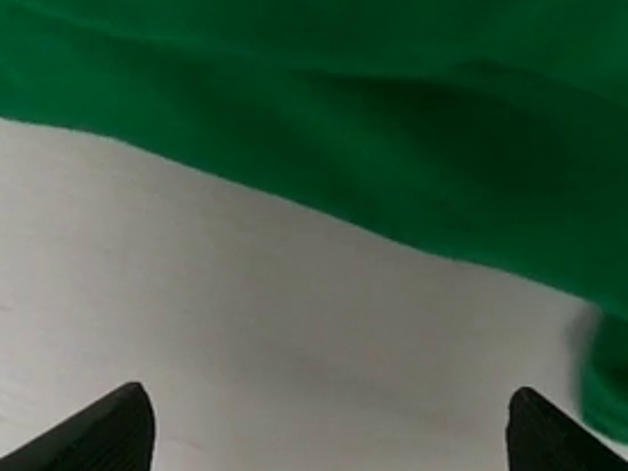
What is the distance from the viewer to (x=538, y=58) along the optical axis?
0.154 meters

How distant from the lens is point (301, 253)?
0.605ft

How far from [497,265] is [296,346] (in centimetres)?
5.0

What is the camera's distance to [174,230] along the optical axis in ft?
0.607

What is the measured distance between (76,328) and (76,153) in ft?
0.147

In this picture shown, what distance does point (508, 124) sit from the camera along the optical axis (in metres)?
0.162

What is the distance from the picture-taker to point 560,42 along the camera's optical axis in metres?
0.151

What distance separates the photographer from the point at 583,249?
0.556 ft

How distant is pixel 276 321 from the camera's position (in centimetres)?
19.5

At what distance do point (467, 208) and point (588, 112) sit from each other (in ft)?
0.092

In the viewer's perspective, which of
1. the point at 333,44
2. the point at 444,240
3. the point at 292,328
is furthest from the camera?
the point at 292,328

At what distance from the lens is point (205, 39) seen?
15.7 cm

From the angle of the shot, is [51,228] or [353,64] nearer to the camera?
[353,64]

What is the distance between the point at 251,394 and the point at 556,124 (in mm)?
94

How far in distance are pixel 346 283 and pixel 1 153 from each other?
7.3cm

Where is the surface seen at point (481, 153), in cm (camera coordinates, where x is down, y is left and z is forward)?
(-1.5, -3.1, 16.5)

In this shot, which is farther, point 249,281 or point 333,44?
point 249,281

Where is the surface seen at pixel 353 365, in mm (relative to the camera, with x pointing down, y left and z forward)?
(29, -9, 199)

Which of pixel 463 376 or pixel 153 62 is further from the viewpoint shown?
pixel 463 376

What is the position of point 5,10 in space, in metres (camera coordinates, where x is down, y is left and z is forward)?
(-0.039, 0.053, 0.160)

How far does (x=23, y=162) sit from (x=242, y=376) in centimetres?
6.6

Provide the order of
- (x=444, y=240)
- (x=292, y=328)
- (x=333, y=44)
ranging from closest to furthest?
1. (x=333, y=44)
2. (x=444, y=240)
3. (x=292, y=328)

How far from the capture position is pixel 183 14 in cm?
15.5
